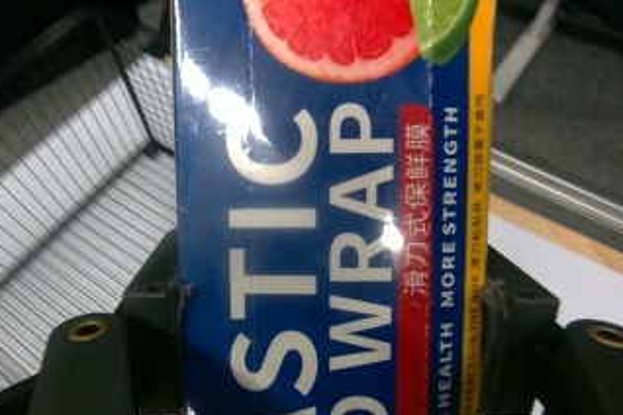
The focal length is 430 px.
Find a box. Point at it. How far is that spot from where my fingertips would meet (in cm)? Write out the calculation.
Where the fingertips would meet: pixel (309, 259), depth ≈ 11.2 cm
Box: pixel (332, 92), depth ≈ 6.2 cm
Ahead = object depth − fingertip depth = 6.2 − 11.2 = -5.0 cm
Right of the fingertips ≈ -0.1 cm
Down from the fingertips ≈ -2.7 cm
Distance = √(ahead² + right² + down²) = √((-5.0)² + (-0.1)² + (-2.7)²) = 5.7 cm
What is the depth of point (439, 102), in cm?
6.2
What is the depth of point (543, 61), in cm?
132.8
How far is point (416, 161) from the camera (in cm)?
6.3
